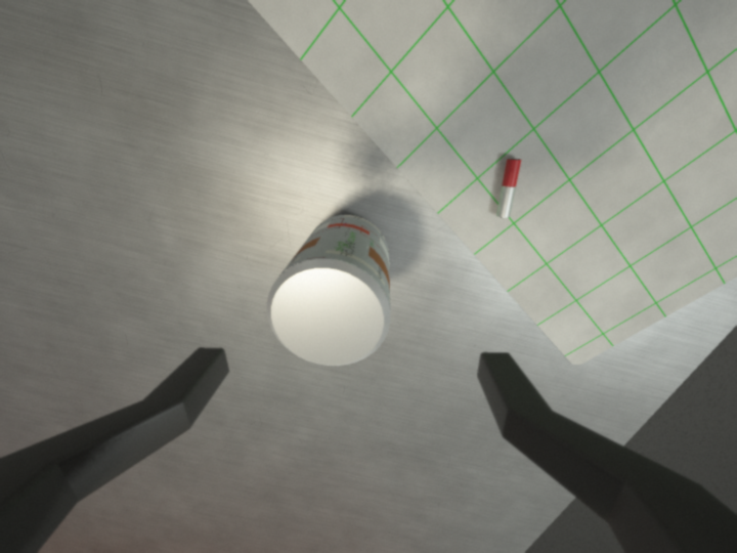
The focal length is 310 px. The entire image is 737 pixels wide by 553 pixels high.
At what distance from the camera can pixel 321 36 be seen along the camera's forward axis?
21.0 cm

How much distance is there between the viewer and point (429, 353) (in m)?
0.320

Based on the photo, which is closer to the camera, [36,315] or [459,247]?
[459,247]

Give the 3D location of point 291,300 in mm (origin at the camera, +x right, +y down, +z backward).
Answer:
(-44, 14, -173)

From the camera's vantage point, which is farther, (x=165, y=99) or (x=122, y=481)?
(x=122, y=481)

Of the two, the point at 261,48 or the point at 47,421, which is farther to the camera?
the point at 47,421

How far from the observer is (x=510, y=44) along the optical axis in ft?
0.679

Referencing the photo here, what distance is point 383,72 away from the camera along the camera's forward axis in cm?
21.7

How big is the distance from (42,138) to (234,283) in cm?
18.7

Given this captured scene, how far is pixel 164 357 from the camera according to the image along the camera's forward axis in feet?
1.117

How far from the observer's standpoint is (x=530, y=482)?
0.398 m

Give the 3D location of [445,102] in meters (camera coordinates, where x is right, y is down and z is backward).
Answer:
(0.056, -0.127, -0.223)

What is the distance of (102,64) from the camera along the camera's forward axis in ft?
0.737

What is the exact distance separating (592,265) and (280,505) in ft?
1.665

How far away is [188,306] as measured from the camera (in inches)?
12.22

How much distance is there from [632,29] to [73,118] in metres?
0.410

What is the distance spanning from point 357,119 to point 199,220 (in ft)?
0.537

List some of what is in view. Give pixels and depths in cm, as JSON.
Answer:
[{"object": "battery", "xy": [508, 187], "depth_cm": 23.6}, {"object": "can", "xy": [334, 294], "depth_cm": 17.0}]
